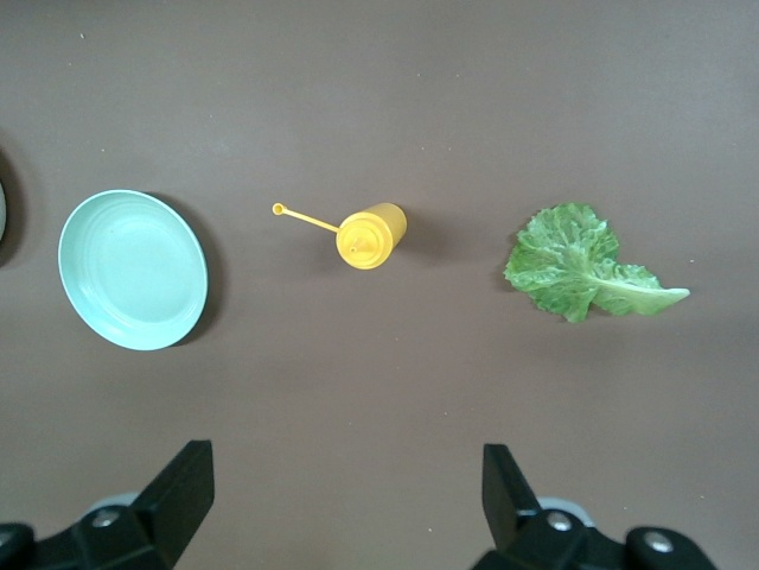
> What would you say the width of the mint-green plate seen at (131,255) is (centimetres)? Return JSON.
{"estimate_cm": 19.8}
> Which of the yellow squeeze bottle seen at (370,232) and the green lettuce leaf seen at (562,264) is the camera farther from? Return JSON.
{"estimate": "green lettuce leaf"}
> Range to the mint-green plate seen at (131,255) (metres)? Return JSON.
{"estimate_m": 0.568}
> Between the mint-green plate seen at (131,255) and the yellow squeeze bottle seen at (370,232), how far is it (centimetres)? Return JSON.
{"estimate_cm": 36.3}
